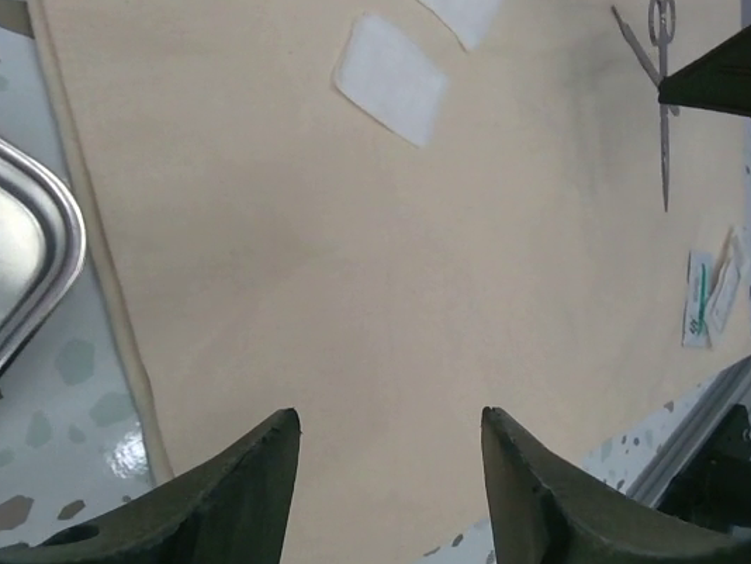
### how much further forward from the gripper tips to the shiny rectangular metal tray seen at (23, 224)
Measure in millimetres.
88 mm.

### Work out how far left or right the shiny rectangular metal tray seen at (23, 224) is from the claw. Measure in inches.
Left 5.7 in.

